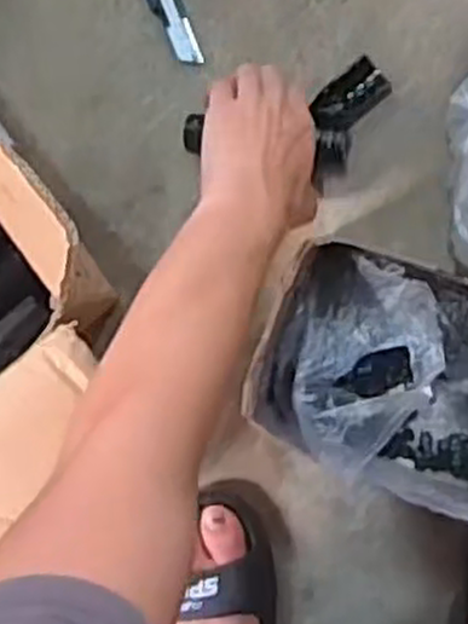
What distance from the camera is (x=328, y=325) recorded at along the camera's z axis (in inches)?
25.84

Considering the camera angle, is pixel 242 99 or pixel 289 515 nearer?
pixel 242 99

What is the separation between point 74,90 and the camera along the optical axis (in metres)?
0.769

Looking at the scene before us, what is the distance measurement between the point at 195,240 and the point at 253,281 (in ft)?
0.138

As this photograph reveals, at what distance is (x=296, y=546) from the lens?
764mm

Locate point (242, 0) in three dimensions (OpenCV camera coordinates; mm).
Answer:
(7, -246, 729)

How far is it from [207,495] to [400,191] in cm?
28.4

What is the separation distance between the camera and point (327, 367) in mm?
639

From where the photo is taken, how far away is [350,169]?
0.720 m

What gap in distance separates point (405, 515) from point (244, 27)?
15.91 inches

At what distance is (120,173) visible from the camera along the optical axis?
2.472 ft

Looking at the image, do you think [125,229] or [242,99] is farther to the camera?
[125,229]

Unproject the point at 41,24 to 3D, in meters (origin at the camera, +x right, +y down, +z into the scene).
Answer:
(-0.159, -0.238, 0.770)

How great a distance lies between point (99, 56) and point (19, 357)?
27.0 cm

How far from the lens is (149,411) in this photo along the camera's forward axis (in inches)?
16.98

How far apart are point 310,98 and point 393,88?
2.52 inches

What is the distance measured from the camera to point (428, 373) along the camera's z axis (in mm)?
635

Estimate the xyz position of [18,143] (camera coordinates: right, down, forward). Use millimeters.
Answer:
(-177, -139, 769)

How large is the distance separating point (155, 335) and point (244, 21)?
35.3cm

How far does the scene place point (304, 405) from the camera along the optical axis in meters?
0.643
